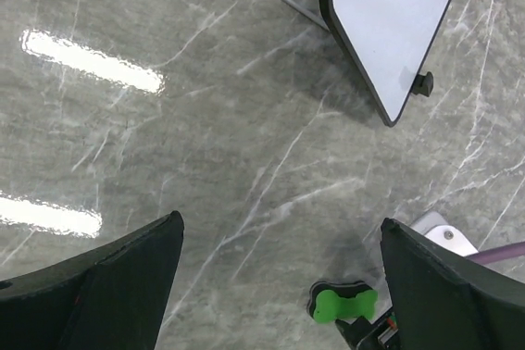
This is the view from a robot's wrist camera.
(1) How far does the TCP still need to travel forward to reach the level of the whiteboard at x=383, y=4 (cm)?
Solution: 15.0 cm
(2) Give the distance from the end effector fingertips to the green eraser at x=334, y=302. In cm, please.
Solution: 24.1 cm
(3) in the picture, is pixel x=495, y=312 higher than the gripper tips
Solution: no
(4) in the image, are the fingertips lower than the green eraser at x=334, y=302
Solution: no
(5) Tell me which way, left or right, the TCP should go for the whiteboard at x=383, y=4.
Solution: right
